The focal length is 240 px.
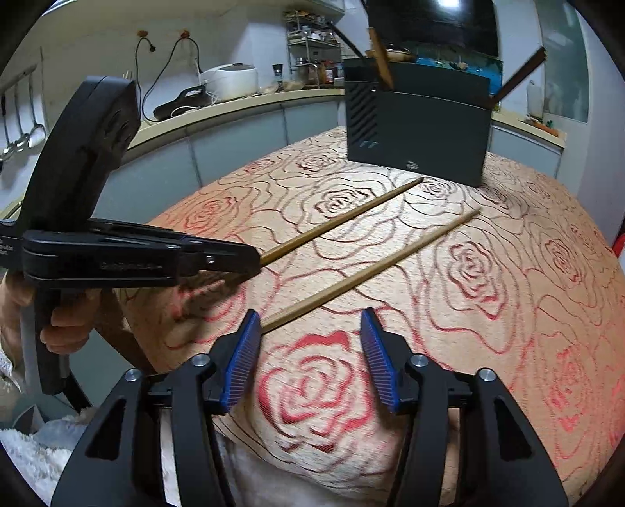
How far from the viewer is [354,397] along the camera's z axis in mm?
97

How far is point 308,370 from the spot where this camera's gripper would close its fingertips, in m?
0.03

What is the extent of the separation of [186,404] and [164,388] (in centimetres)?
1.8

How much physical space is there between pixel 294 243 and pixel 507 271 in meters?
0.18

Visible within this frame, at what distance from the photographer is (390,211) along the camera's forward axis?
0.729ft

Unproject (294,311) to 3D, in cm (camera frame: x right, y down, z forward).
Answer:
(-0.9, 3.3, 14.1)

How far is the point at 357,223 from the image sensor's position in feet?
0.69

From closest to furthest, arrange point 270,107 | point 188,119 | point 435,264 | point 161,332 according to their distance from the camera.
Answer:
1. point 161,332
2. point 435,264
3. point 188,119
4. point 270,107

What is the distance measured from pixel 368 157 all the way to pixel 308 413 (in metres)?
0.34

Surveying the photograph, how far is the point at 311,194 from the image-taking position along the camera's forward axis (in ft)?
0.86

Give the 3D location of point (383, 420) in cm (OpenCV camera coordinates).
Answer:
(3.3, 7.4, 8.6)

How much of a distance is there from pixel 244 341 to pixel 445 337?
0.11 m

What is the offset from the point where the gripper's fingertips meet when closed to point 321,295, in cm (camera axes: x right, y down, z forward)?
(0.6, -1.2, 2.1)

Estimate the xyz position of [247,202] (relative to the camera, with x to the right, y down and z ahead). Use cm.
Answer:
(-7.0, -6.0, 25.9)

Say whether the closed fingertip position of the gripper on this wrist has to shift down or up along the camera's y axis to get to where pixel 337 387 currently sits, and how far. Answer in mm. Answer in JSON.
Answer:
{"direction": "down", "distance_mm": 26}

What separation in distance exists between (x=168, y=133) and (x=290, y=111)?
21.09 inches

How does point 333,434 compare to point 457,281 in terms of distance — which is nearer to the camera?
point 333,434

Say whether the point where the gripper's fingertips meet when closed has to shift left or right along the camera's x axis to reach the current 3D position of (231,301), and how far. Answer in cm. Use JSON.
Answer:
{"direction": "left", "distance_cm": 5.2}

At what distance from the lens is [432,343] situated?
115 millimetres

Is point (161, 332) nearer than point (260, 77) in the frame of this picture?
Yes

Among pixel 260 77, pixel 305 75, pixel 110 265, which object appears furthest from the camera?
pixel 305 75

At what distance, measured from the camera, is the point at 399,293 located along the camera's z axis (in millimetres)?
145

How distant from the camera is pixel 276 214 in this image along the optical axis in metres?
0.23

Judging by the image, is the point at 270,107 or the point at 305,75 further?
the point at 305,75

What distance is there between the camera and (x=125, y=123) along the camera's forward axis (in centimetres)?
10.2

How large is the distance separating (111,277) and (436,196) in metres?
0.29

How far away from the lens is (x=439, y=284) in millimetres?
147
